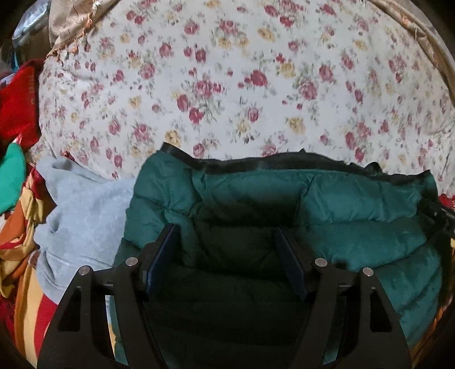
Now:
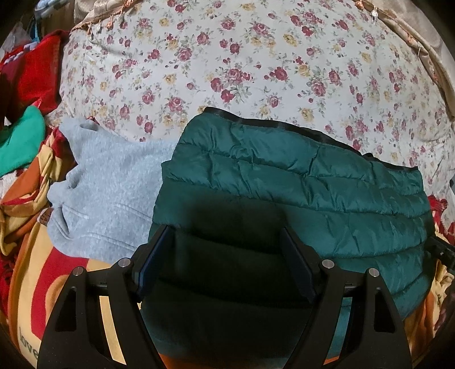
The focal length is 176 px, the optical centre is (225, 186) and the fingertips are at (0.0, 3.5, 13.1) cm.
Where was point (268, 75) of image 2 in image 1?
[243, 82]
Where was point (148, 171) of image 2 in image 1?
[116, 217]
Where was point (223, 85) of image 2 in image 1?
[191, 103]
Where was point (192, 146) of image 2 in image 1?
[144, 199]
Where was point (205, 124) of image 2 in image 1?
[160, 170]
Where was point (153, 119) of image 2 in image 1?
[121, 151]
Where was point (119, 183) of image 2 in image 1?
[91, 229]
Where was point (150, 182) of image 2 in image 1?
[118, 229]
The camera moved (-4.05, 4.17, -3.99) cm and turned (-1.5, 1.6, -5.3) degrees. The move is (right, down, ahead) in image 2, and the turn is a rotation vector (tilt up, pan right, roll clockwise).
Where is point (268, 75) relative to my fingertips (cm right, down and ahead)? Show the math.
Same point in image 1: (243, 82)
Lens distortion: too large to triangulate
Depth ≈ 24.6 cm
Right of the camera ≈ 7.3 cm
Down from the camera ≈ -18.7 cm
From the fingertips = (right, down, depth) − fingertips = (7.3, -18.7, 24.6) − (0.0, 3.5, 13.1) = (7.3, -22.2, 11.5) cm
If I closed now, would that point be between the fingertips? no
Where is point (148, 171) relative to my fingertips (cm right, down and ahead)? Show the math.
Same point in image 1: (116, 217)
Lens distortion: too large to triangulate
Depth ≈ 22.6 cm
Right of the camera ≈ -10.6 cm
Down from the camera ≈ -2.0 cm
From the fingertips = (right, down, depth) − fingertips = (-10.6, -2.0, 22.6) − (0.0, 3.5, 13.1) = (-10.6, -5.5, 9.5) cm
If I closed now, would that point be between the fingertips? no
